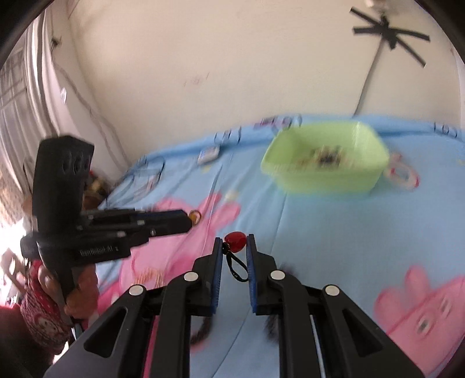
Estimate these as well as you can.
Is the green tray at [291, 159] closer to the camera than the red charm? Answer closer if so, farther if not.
farther
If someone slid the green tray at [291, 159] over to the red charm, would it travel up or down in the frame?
down
